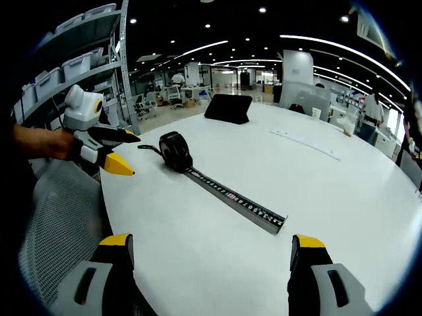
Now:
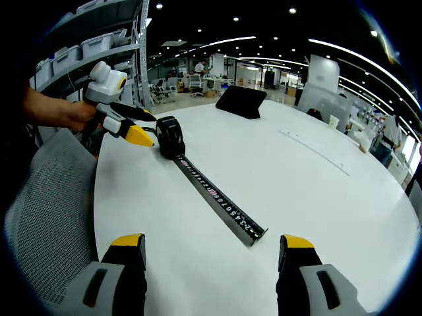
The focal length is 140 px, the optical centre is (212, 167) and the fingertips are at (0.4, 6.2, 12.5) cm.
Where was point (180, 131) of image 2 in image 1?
[186, 145]
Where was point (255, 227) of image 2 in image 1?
[276, 217]
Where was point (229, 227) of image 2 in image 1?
[254, 222]
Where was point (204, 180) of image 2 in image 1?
[220, 187]
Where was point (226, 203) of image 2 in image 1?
[246, 202]
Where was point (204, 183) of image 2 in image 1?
[221, 189]
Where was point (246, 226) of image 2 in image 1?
[269, 218]
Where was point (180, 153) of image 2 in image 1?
[189, 166]
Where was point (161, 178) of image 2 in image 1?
[177, 192]
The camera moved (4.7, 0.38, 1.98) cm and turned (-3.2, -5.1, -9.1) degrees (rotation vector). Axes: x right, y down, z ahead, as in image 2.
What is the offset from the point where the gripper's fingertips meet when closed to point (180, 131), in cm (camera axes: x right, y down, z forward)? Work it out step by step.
In image 1: (186, 145)
Lens distortion: small
With the camera's turn undone = (186, 145) rotated by (3.2, 5.1, 9.1) degrees = (203, 134)
Disparity in x = 203 - 180 = 23 px
Pixels from centre = 203 - 212 = -9 px
Depth = (focal length * move right - pixels from centre * move ahead) / disparity = (140 * 4.7 - (-9) * 1.98) / 23 = (658 - (-17.82)) / 23 = 675.82 / 23 = 29.4 cm
Right of the camera ~ -7.0 cm
Down from the camera ~ -7.8 cm
Offset = (right, down, depth) - fingertips = (-7.0, -7.8, 29.4) - (0.4, 6.2, 12.5) = (-7.4, -14.0, 16.9) cm
Would closing now pinch that exact spot? no
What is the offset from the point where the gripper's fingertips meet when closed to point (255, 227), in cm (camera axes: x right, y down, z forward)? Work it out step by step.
In image 1: (276, 217)
Lens distortion: too large to triangulate
Depth ~ 16.7 cm
Right of the camera ~ 5.6 cm
Down from the camera ~ 8.0 cm
Offset = (right, down, depth) - fingertips = (5.6, 8.0, 16.7) - (0.4, 6.2, 12.5) = (5.2, 1.8, 4.2) cm
Would closing now pinch that exact spot? no
